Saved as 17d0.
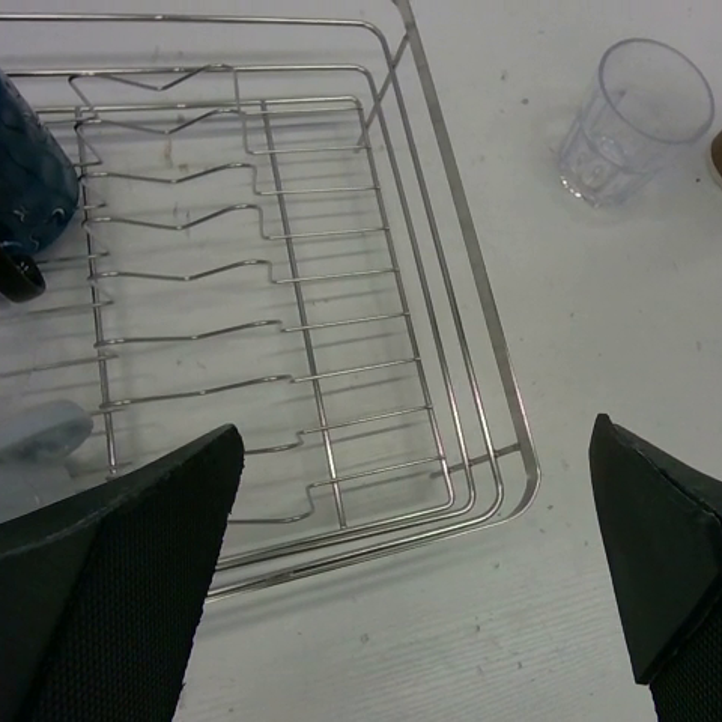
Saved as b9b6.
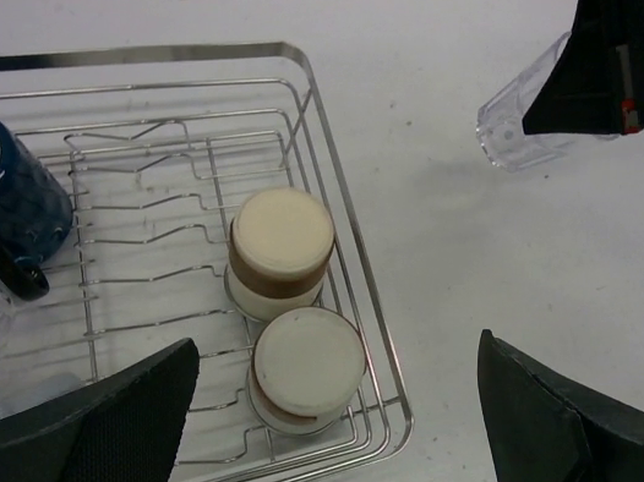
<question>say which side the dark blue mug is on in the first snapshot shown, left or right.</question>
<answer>left</answer>
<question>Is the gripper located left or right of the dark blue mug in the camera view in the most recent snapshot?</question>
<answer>right</answer>
